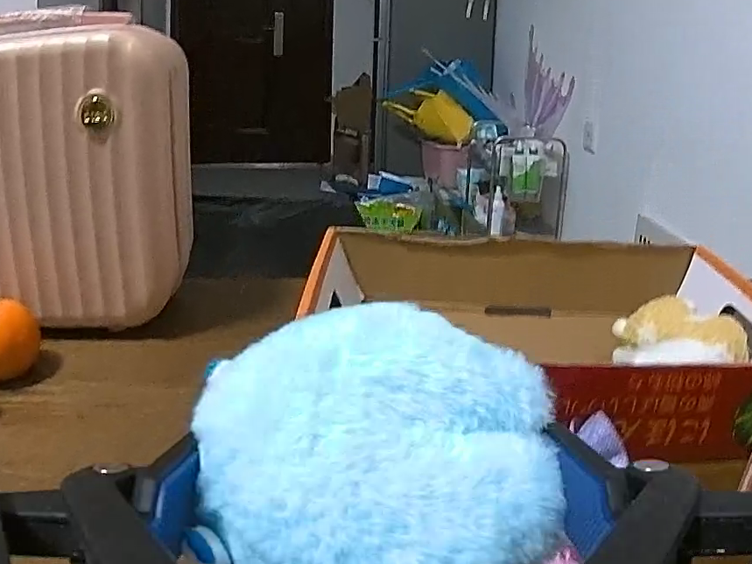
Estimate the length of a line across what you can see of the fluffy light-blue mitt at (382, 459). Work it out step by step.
Actual size ~ 7.1 cm
Opposite edges: (200, 459), (557, 459)
Apparent size = 557 - 200 = 357 px
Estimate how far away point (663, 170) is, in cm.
144.5
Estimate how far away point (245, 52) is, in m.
4.495
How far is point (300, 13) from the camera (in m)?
4.437
